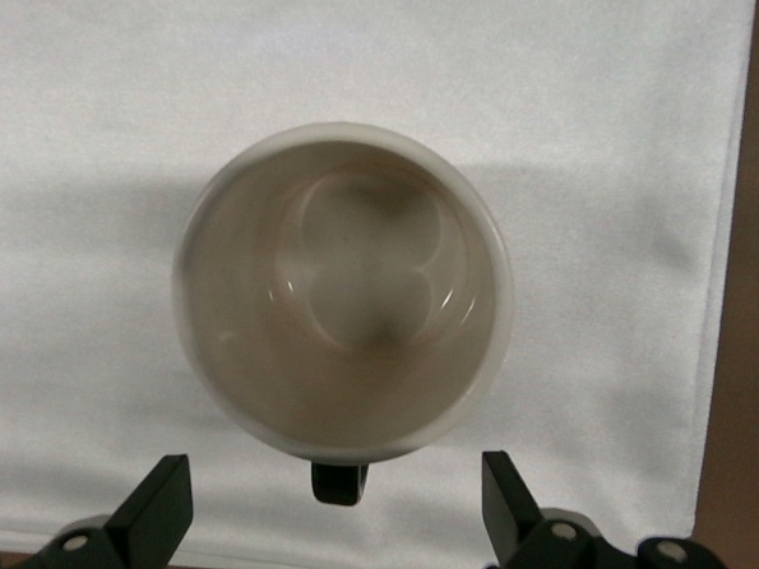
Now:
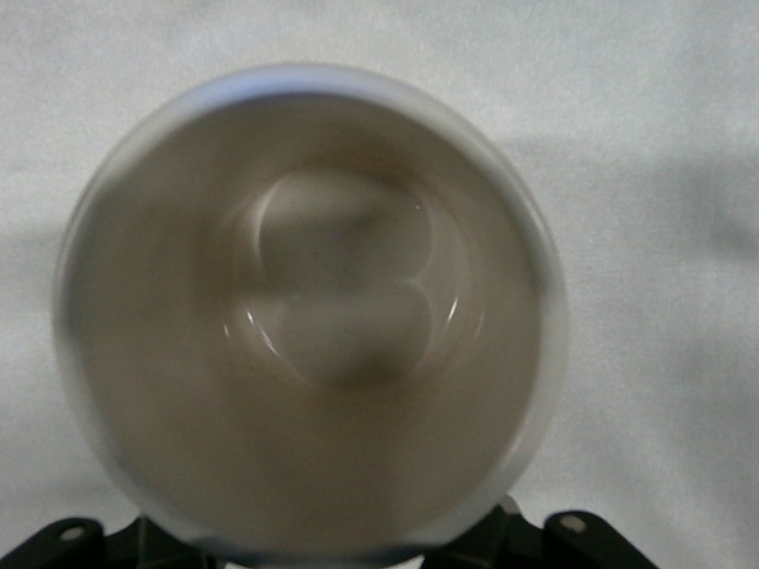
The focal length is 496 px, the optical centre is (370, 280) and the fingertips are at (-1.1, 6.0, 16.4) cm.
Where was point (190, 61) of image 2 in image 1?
[255, 56]
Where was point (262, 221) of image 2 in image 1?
[305, 208]
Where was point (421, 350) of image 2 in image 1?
[421, 323]
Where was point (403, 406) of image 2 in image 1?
[401, 363]
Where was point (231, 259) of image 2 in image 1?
[279, 237]
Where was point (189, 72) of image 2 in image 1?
[253, 64]
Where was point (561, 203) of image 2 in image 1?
[539, 204]
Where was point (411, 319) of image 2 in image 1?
[416, 298]
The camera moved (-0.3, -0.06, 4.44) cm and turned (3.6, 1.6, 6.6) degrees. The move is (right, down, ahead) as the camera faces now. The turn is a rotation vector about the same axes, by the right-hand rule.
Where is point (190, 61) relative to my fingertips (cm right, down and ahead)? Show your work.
Same point in image 1: (255, 56)
Lens distortion: small
Without the rotation = (255, 56) rotated by (-3.6, -1.6, -6.6) degrees = (221, 106)
Disparity in y = 106 - 61 = 45 px
Pixels from centre = 106 - 280 = -174 px
Depth = (focal length * move down - pixels from centre * move ahead) / disparity = (496 * (-0.06) - (-174) * 4.44) / 45 = (-29.76 - (-772.56)) / 45 = 742.8 / 45 = 16.5 cm
Right of the camera = (x - centre x) * depth / focal length = (190 - 370) * 16.5 / 496 = -6.0 cm
Down from the camera = (y - centre y) * depth / focal length = (61 - 280) * 16.5 / 496 = -7.3 cm
From the fingertips = (right, down, depth) - fingertips = (-6.0, -7.3, 16.5) - (-1.1, 6.0, 16.4) = (-4.9, -13.3, 0.1) cm
If I closed now, would that point be between the fingertips? no
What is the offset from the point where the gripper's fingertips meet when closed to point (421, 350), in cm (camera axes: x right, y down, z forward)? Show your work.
Same point in image 1: (421, 323)
Lens distortion: small
Without the rotation = (421, 323) rotated by (-3.6, -1.6, -6.6) degrees = (414, 349)
Disparity in x = 414 - 421 = -7 px, too small to triangulate
Estimated depth ~ 17.0 cm
Right of the camera = (x - centre x) * depth / focal length = (421 - 370) * 17.0 / 496 = 1.7 cm
Down from the camera = (y - centre y) * depth / focal length = (350 - 280) * 17.0 / 496 = 2.4 cm
From the fingertips = (right, down, depth) - fingertips = (1.7, 2.4, 17.0) - (-1.1, 6.0, 16.4) = (2.8, -3.6, 0.6) cm
If I closed now, would that point be between the fingertips? no
